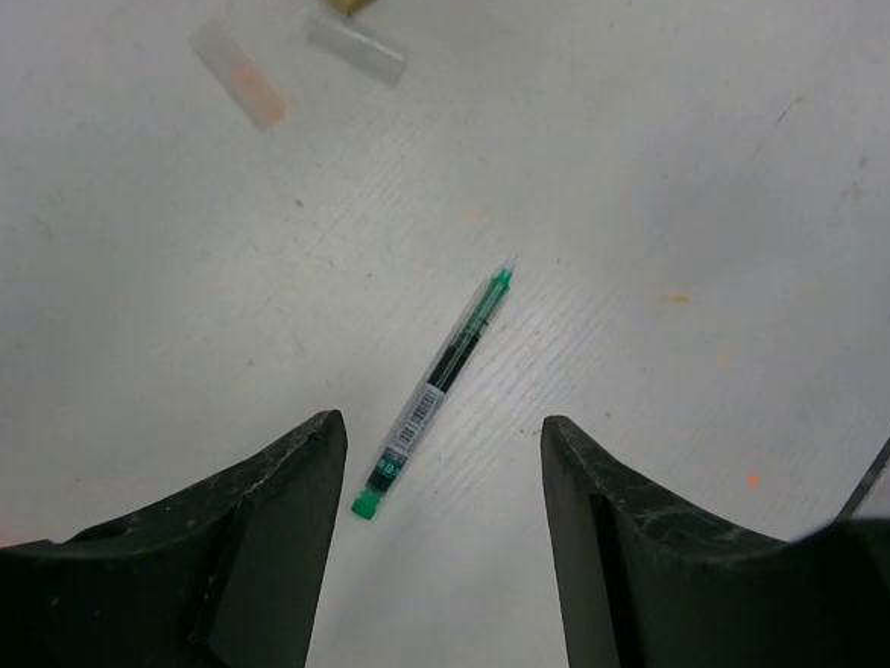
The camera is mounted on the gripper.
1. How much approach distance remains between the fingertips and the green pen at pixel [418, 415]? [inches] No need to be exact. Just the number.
2
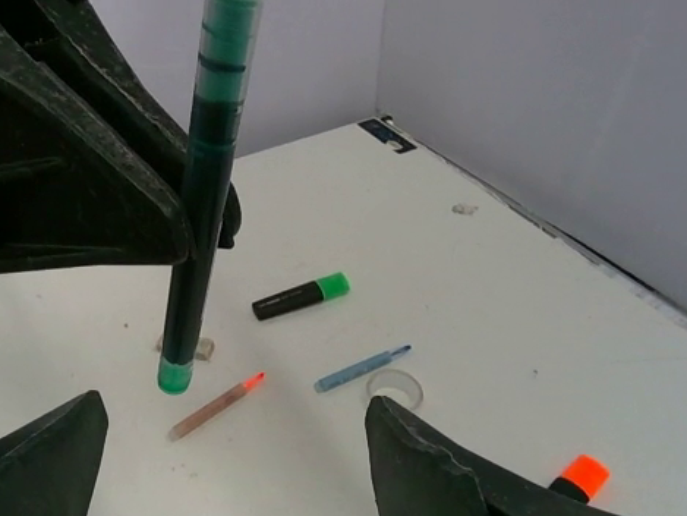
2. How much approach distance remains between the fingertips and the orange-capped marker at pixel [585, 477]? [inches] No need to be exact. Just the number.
5
